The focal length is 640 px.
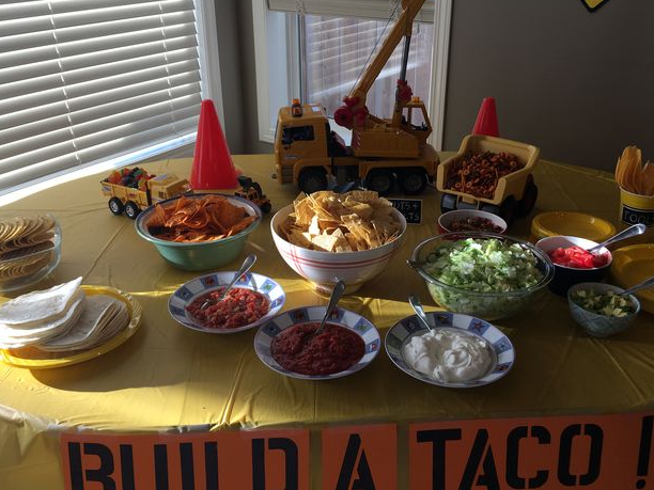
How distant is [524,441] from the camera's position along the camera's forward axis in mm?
1075

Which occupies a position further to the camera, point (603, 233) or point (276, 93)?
point (276, 93)

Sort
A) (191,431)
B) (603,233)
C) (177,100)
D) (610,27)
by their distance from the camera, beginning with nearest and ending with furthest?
(191,431) → (603,233) → (610,27) → (177,100)

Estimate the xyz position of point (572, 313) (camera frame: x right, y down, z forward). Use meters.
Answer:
(0.48, 0.13, 1.26)

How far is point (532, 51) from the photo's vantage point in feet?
8.14

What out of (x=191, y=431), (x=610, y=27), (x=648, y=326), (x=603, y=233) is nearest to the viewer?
(x=191, y=431)

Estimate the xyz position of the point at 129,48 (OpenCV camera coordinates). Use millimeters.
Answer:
(-878, -876, 2879)

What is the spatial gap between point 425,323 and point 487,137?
2.69ft

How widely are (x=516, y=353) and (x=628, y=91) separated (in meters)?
1.60

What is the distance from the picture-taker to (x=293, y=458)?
105 cm

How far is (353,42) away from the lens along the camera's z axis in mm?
3019

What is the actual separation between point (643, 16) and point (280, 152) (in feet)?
4.62

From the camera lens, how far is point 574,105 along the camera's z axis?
249 centimetres

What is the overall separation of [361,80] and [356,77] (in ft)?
4.10

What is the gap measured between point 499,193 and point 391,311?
49 cm

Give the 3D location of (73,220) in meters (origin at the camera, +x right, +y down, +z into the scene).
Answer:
(-0.69, -0.07, 1.77)

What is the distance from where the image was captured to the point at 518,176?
64.4 inches

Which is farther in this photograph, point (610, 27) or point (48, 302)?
point (610, 27)

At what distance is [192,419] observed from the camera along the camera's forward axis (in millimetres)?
1055

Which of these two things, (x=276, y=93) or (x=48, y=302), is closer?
(x=48, y=302)

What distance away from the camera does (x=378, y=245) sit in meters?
1.31

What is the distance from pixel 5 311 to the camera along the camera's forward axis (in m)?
1.21

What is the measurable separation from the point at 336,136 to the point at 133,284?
0.83m
